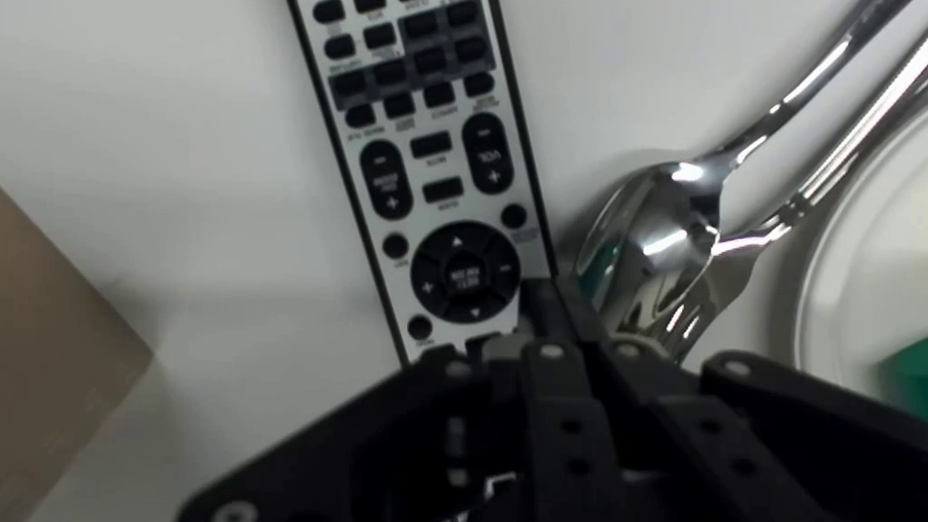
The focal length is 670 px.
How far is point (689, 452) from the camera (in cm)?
9.2
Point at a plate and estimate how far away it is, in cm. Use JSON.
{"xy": [818, 283], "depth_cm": 19.7}
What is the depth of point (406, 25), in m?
0.17
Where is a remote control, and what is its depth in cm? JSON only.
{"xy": [431, 128], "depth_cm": 17.5}
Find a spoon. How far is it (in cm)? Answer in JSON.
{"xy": [649, 239], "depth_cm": 19.0}
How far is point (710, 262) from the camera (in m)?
0.20
